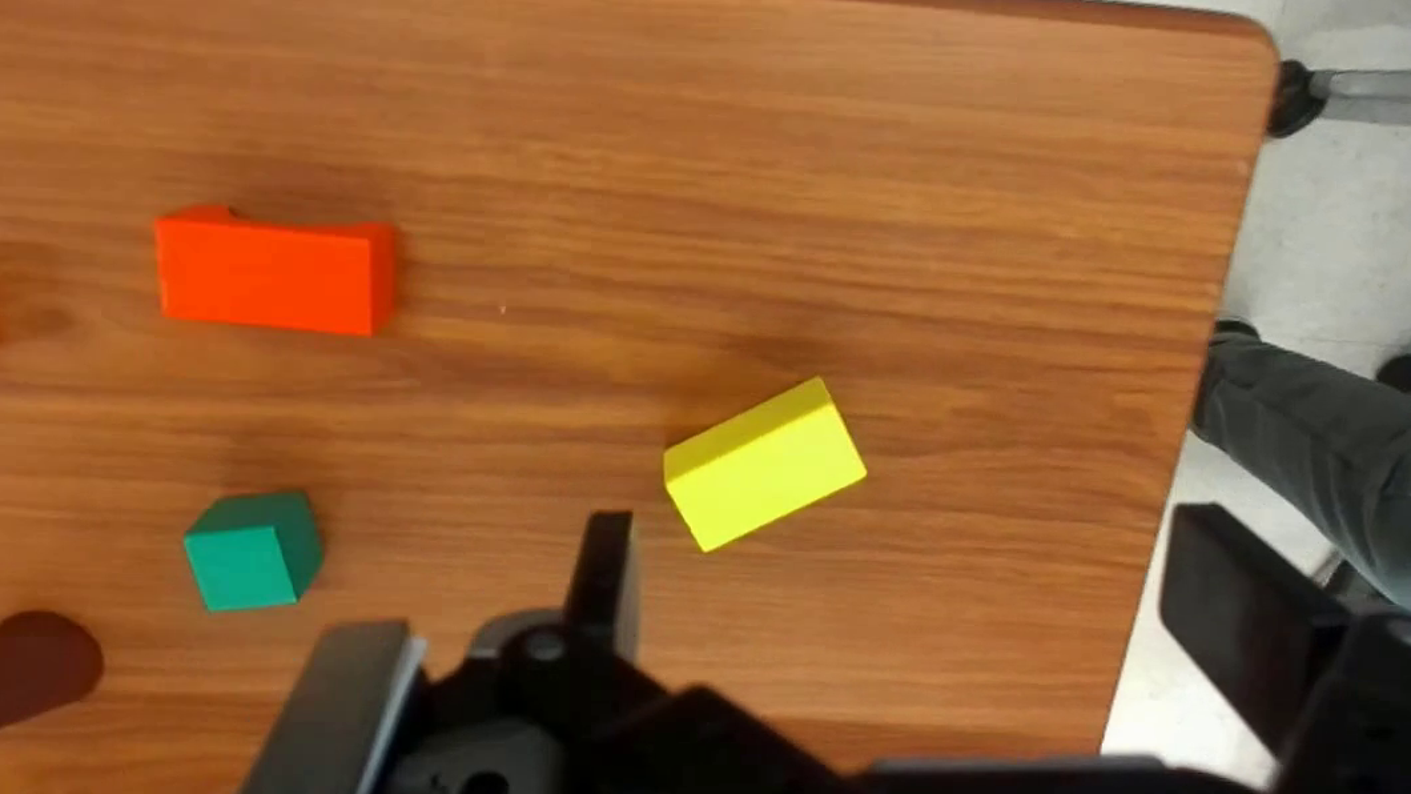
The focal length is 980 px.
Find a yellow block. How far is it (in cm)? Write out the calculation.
Pixel: (772, 458)
Endpoints: (677, 506), (844, 425)
Apparent size = √((844 − 677)² + (506 − 425)²) = 186 px
Physical size ≈ 5.9 cm
Depth = focal length × physical size ÷ apparent size = 980 × 5.9 ÷ 186 = 31.1 cm
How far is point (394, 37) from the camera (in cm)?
28.5
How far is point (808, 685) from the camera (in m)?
0.376
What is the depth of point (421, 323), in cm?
31.6
